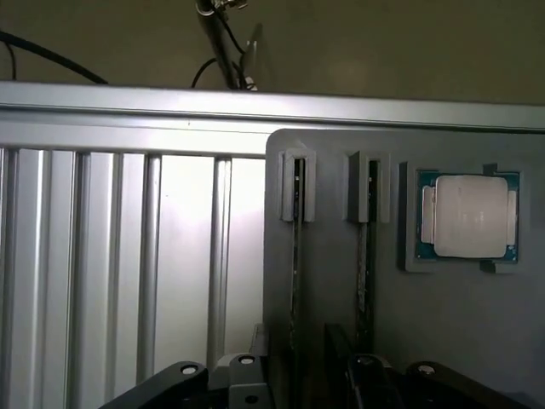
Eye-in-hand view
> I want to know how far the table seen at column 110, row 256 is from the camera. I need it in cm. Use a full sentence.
Relative to the camera, the table seen at column 110, row 256 sits at a depth of 19.2 cm.
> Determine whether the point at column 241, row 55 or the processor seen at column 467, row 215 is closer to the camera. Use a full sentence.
Checking the point at column 241, row 55 against the processor seen at column 467, row 215, the one with less depth is the processor seen at column 467, row 215.
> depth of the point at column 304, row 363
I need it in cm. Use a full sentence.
The distance between the lens and the point at column 304, row 363 is 18.1 cm.
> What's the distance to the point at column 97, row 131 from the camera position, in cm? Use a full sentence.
The camera sees the point at column 97, row 131 at a depth of 19.0 cm.
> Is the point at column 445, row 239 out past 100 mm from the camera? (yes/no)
yes
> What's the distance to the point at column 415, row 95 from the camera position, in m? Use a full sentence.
The range from the camera to the point at column 415, row 95 is 1.063 m.
